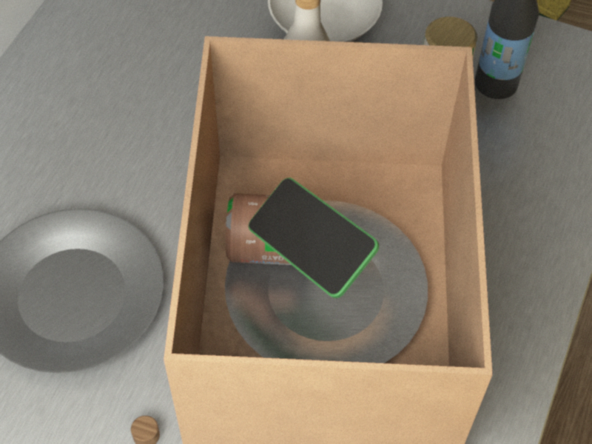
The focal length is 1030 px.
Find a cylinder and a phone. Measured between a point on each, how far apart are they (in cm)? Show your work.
Cylinder: pixel (145, 430), depth ~ 111.3 cm
Phone: pixel (314, 237), depth ~ 111.4 cm
Offset in the image plane ~ 27.7 cm
Depth offset = 111.4 - 111.3 = 0.1 cm
Straight-line distance = sqrt(offset in the image plane**2 + depth offset**2) = sqrt(27.7**2 + 0.1**2) = 27.7 cm
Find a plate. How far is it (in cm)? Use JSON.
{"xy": [75, 289], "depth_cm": 122.8}
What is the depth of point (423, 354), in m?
1.19
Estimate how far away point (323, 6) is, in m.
1.49
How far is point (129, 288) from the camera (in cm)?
122.7
